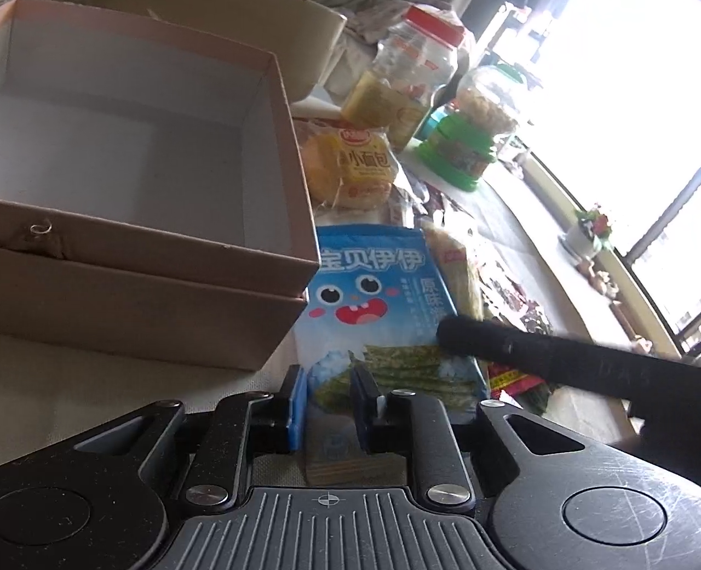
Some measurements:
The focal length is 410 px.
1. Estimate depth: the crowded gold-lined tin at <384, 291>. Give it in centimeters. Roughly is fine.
can't see any crowded gold-lined tin
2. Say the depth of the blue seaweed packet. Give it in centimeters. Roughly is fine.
18 centimetres
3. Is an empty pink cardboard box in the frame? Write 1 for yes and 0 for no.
1
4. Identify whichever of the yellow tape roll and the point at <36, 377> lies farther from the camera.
no yellow tape roll visible
